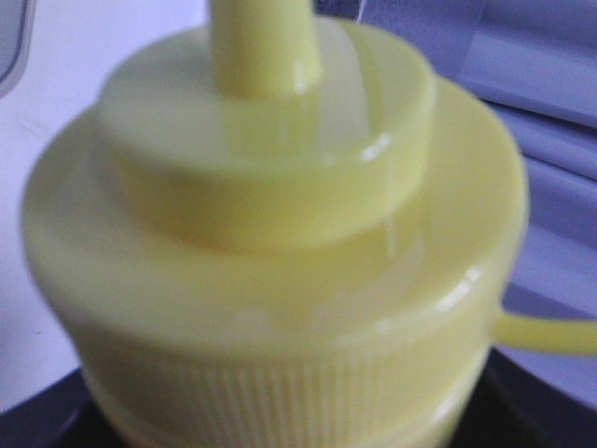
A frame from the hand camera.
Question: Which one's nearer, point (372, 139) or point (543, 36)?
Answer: Point (372, 139).

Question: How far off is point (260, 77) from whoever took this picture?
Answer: About 6.6 cm.

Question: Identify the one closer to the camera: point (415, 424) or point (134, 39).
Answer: Point (415, 424).

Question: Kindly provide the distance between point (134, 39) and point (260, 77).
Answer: About 21.3 cm.

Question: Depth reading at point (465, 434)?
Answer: About 6.5 cm.

